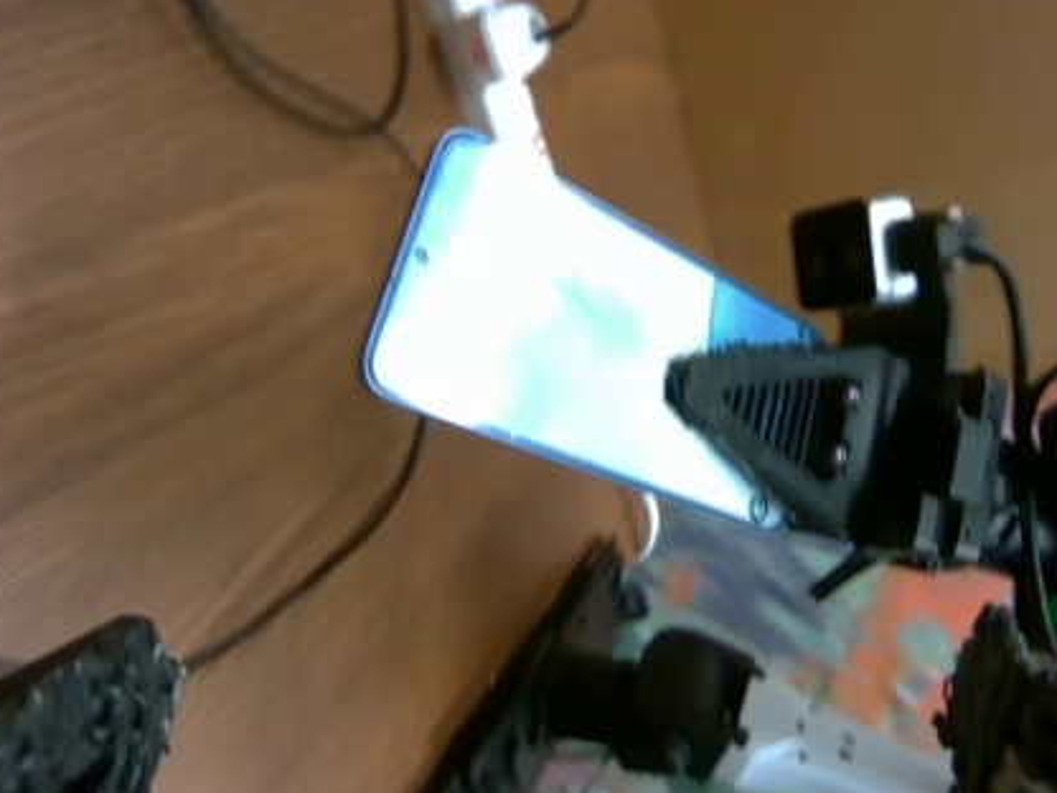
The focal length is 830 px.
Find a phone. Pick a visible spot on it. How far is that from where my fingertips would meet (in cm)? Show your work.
Where the fingertips would meet: at (565, 662), depth ≈ 9.5 cm
Phone: at (547, 303), depth ≈ 23.4 cm
Forward = object depth - fingertip depth = 23.4 - 9.5 = 13.9 cm
Right of the fingertips ≈ -0.7 cm
Down from the fingertips ≈ -5.2 cm
Straight-line distance = √(forward² + right² + down²) = √(13.9² + (-0.7)² + (-5.2)²) = 14.9 cm
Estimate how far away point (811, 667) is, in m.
1.221
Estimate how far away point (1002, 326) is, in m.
0.878
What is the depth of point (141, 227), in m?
0.381
